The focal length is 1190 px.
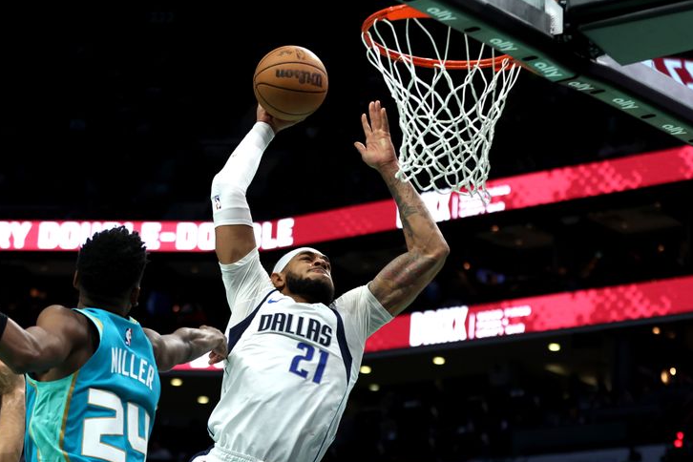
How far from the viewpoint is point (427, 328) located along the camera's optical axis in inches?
568

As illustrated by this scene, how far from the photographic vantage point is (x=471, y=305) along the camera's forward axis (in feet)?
46.7

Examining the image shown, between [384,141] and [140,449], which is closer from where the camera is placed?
[140,449]

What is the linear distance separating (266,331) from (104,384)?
4.11ft

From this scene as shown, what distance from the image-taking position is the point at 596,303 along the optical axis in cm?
1336

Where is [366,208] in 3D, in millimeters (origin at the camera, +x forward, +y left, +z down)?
(15353, -252, -289)

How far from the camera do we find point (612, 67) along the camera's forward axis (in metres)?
4.34

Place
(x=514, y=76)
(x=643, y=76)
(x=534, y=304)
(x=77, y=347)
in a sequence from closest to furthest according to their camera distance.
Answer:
(x=77, y=347) < (x=643, y=76) < (x=514, y=76) < (x=534, y=304)

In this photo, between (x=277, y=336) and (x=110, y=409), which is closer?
(x=110, y=409)

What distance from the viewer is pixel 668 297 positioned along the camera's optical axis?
42.6ft

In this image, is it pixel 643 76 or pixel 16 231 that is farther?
pixel 16 231

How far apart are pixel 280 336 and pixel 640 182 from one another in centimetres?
927

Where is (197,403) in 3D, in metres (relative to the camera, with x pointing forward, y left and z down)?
(19.75, 2.48, 2.86)

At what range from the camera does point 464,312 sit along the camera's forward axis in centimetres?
1424

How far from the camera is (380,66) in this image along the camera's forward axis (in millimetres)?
5332

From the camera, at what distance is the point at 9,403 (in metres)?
3.68

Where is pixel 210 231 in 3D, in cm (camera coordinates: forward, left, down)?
(1586, 181, 1)

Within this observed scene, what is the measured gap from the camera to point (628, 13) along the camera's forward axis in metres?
3.95

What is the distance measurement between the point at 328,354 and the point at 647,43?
5.42 ft

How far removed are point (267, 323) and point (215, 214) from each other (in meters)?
0.54

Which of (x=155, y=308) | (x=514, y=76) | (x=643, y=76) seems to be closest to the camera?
(x=643, y=76)

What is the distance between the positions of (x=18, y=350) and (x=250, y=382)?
1.48m

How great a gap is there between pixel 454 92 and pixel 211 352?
1518 mm
